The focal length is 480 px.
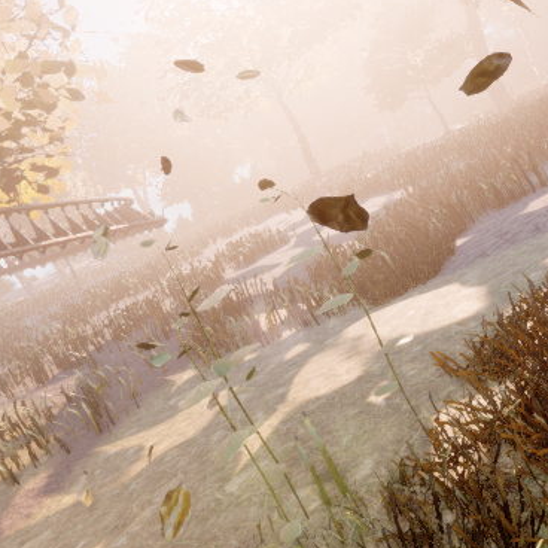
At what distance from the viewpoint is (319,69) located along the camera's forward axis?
44.5m

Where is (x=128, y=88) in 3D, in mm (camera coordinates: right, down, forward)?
(-22301, -28667, 70157)

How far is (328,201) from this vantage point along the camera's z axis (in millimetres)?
2044

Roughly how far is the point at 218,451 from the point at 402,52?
45725 millimetres

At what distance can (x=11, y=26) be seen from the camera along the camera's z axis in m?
11.0

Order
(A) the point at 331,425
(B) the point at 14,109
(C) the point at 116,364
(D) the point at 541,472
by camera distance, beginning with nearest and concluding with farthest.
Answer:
(D) the point at 541,472
(A) the point at 331,425
(B) the point at 14,109
(C) the point at 116,364

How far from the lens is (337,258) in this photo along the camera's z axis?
1822 cm

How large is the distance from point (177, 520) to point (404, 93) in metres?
46.9

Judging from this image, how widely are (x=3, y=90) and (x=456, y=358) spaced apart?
11.8 metres

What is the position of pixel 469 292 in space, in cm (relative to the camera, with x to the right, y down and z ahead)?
(365, 29, 907)

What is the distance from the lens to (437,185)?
24.7m

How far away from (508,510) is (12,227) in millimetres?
18185

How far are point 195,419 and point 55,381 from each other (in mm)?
11375

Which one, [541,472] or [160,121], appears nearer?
[541,472]

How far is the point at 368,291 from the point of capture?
13.3 metres

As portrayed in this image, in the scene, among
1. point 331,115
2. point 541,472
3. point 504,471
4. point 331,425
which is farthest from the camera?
point 331,115

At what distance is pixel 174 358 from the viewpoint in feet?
53.4

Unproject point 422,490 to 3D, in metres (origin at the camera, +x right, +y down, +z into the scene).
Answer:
(1.33, 1.92, 4.53)

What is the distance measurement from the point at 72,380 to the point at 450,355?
16074 millimetres

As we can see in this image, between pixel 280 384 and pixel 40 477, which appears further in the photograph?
pixel 40 477

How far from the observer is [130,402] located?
47.5 feet

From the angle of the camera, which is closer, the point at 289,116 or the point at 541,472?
the point at 541,472

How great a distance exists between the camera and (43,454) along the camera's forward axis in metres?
13.5
